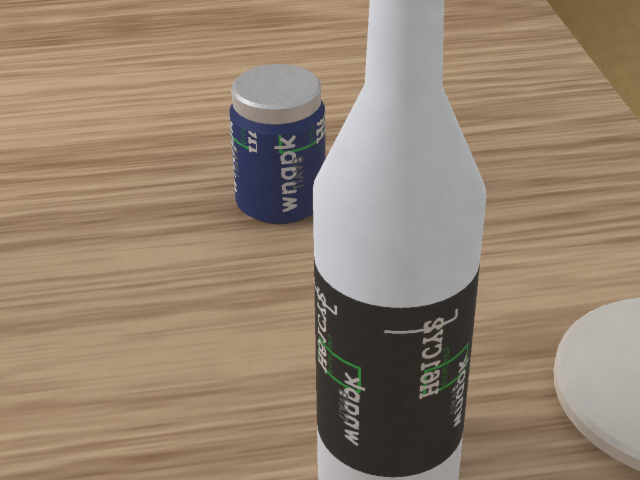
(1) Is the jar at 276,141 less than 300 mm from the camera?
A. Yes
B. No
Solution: B
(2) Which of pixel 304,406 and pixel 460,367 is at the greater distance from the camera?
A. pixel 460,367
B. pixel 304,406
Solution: B
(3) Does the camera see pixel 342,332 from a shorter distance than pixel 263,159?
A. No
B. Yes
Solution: B
